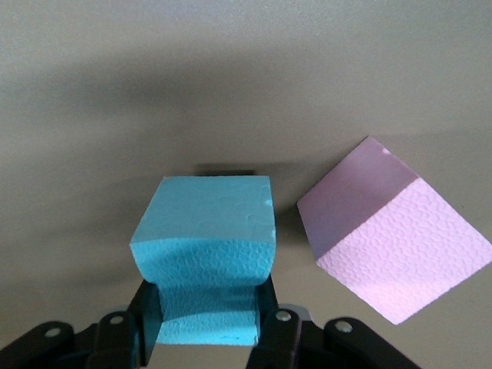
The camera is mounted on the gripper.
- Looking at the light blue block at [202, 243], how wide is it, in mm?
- 54 millimetres
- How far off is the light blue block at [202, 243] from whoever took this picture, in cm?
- 12.8 centimetres
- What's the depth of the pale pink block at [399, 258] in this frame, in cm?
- 15.0 centimetres
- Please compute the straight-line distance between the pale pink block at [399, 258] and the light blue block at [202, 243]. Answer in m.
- 0.090 metres
